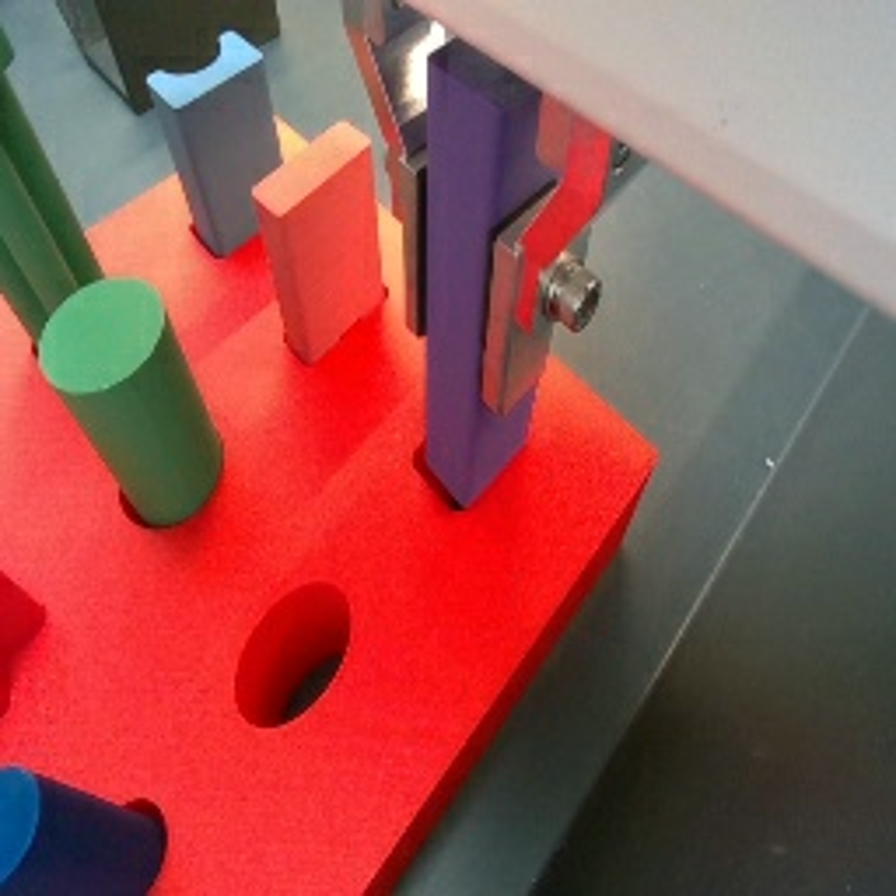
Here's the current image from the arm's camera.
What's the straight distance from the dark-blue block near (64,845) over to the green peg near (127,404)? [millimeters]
77 millimeters.
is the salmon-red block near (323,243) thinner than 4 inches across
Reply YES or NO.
YES.
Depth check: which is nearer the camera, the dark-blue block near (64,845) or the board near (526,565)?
The dark-blue block.
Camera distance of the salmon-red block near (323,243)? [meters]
0.182 meters.
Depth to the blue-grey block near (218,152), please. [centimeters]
21.0 centimeters.
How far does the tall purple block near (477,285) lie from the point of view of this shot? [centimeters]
12.6 centimeters.
